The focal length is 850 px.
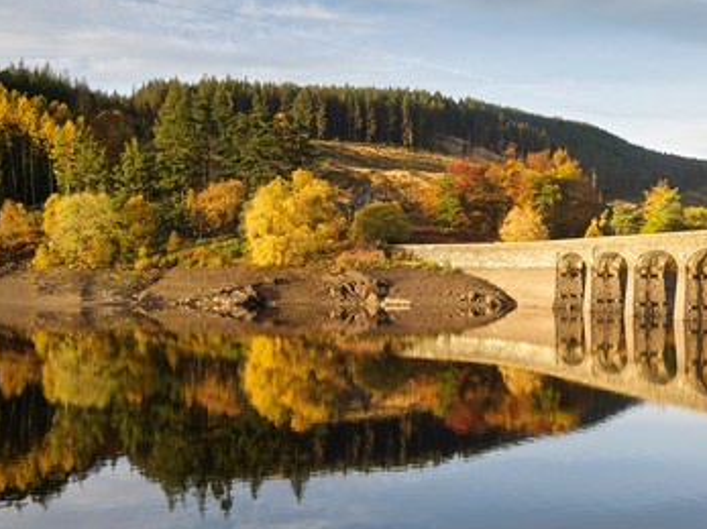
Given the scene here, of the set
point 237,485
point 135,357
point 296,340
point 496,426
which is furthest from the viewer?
point 296,340

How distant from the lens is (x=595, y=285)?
7606cm

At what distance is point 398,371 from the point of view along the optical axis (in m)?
39.2

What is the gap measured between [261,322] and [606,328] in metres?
26.4

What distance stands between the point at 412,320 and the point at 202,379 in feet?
113

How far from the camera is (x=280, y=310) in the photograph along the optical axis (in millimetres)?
78656

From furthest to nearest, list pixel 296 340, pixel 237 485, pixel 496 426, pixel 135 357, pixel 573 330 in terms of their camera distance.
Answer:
pixel 573 330 → pixel 296 340 → pixel 135 357 → pixel 496 426 → pixel 237 485

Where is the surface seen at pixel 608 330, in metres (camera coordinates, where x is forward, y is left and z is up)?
(62.43, -18.92, -4.94)

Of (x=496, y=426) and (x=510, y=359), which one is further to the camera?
(x=510, y=359)

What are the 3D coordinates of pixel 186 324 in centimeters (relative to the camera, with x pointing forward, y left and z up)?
(6417, 1240, -450)

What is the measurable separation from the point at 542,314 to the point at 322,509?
5924 centimetres

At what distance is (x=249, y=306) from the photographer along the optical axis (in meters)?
79.7

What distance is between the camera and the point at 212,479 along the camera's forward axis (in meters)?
21.2

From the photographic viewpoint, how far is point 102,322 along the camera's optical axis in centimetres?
6587

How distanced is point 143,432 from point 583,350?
99.0ft

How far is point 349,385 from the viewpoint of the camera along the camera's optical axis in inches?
1378

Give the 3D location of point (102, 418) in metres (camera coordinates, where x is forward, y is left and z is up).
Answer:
(28.59, 8.26, -5.09)

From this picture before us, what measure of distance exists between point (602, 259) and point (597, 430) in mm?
51434

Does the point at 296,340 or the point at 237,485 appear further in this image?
the point at 296,340

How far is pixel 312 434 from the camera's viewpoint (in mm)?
26301

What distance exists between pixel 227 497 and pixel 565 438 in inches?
445

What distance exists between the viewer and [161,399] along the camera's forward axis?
31.7m
